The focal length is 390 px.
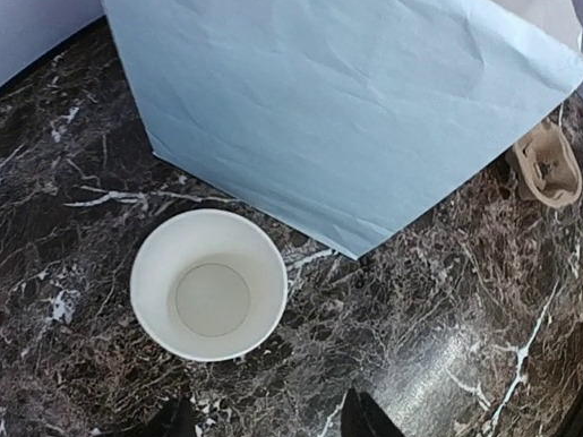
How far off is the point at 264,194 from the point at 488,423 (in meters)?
0.31

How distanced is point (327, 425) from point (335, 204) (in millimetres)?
190

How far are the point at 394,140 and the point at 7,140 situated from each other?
37.3 cm

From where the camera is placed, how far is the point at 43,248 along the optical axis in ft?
0.98

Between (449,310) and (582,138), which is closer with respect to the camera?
(449,310)

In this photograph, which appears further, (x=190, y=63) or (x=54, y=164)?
(x=54, y=164)

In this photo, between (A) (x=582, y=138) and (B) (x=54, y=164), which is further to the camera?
(A) (x=582, y=138)

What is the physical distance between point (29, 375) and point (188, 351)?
7.36 inches

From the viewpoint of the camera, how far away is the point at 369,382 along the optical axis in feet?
1.03

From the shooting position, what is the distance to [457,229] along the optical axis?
1.226 ft

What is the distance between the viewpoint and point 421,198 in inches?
8.20

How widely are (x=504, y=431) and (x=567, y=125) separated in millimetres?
419

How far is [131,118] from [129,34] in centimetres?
18.5

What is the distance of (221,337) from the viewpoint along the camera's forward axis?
0.30 meters

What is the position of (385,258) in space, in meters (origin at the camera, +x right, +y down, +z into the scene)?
(0.087, 0.037, 0.351)

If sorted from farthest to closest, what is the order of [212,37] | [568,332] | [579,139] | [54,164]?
[579,139]
[568,332]
[54,164]
[212,37]

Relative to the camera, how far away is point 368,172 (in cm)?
20.5

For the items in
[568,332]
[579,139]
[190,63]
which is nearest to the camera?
[190,63]

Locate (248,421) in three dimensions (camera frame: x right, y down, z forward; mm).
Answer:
(-33, 168, 289)

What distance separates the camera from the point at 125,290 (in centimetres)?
30.4

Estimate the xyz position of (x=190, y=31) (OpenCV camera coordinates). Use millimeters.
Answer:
(-44, -83, 155)

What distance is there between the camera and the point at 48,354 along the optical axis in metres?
0.27

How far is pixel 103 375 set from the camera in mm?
279
